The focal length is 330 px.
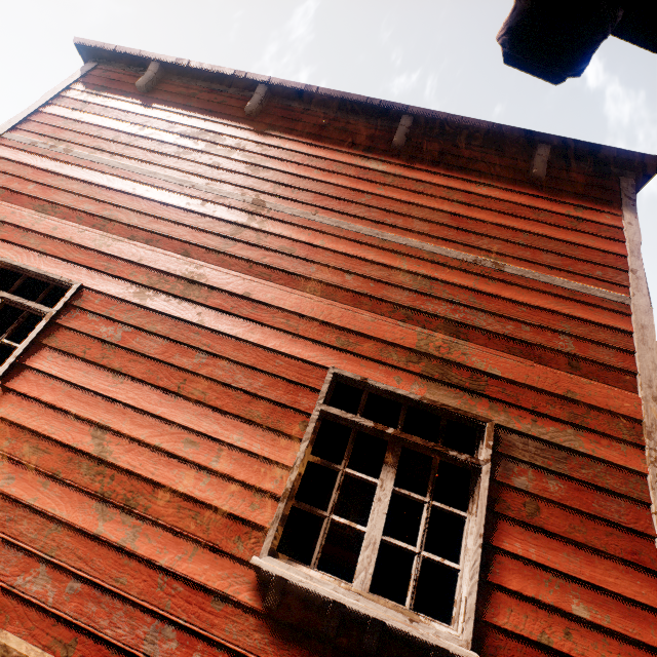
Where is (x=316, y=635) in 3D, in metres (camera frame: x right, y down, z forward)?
(-0.07, 1.91, 2.04)

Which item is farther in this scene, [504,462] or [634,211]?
[634,211]

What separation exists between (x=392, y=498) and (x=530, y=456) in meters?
3.27

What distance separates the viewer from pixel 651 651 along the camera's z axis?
2.05 meters

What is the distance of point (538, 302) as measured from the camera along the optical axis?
3244mm

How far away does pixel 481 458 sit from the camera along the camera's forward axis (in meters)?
2.55

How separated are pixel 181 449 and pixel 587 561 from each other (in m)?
3.01

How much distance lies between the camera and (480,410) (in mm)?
2734

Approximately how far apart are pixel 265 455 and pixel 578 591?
231 cm

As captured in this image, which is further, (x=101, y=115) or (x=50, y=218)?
(x=101, y=115)

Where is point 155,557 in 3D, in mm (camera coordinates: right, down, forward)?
(-1170, 1552, 2223)

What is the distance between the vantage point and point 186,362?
2891 mm

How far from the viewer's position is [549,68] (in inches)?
32.8

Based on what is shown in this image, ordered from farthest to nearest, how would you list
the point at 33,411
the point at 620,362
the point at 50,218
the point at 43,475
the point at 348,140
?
the point at 348,140 > the point at 50,218 > the point at 620,362 > the point at 33,411 > the point at 43,475

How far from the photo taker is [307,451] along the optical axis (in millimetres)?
2568

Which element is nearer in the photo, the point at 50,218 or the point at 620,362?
the point at 620,362

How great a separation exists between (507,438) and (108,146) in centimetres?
567

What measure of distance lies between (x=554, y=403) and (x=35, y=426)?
4250 mm

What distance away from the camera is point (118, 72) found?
517 centimetres

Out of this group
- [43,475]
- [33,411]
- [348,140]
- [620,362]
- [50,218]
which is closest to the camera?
[43,475]

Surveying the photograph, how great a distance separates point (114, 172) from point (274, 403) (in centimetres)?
360

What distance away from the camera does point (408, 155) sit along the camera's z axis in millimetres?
4297

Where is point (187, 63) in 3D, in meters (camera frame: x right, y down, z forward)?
(-2.09, -3.93, 4.86)
